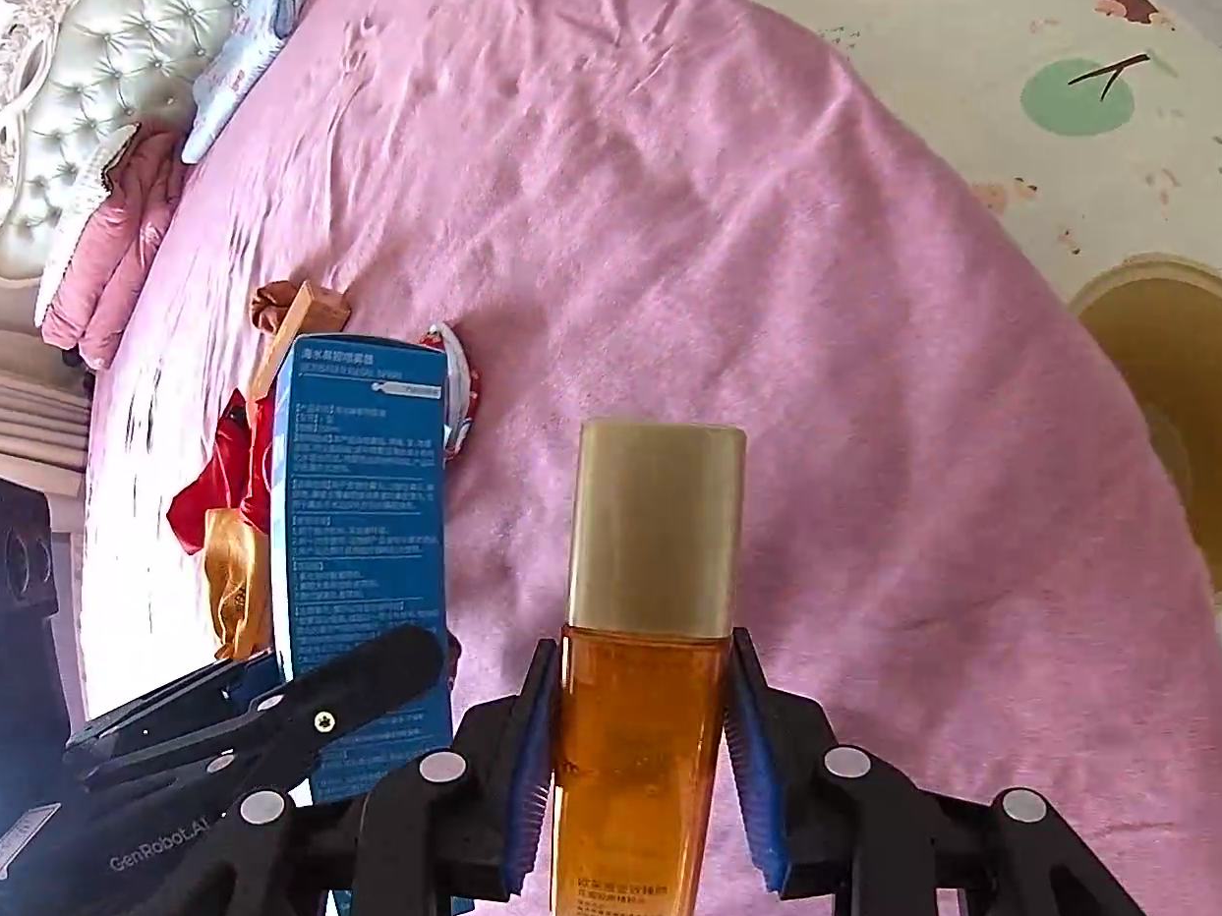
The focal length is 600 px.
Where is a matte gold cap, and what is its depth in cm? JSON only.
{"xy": [659, 529], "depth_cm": 9.7}
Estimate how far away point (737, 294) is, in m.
0.24
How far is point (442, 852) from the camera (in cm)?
6.4
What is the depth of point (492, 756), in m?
0.08
